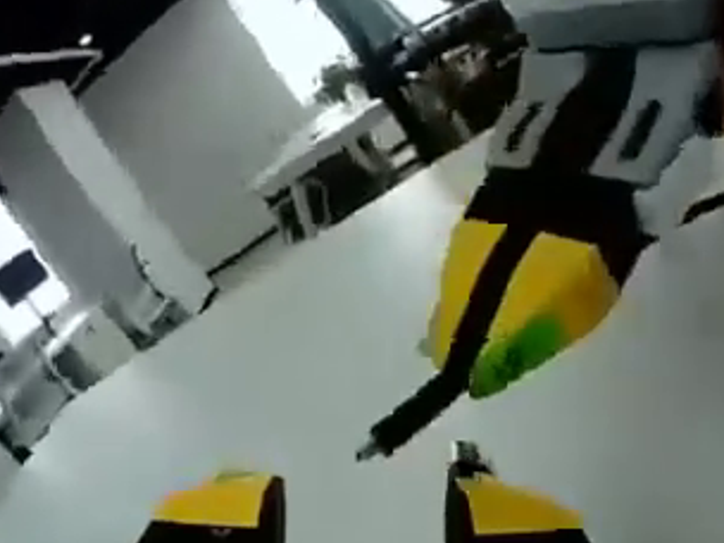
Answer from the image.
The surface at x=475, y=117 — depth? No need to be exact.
Approximately 189 centimeters

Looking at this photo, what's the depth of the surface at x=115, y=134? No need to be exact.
Approximately 484 centimeters

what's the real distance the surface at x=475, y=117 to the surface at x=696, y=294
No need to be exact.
Approximately 183 centimeters

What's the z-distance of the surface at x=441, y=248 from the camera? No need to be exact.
Approximately 42 centimeters

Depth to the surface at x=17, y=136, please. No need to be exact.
Approximately 335 centimeters

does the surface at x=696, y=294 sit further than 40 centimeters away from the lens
No

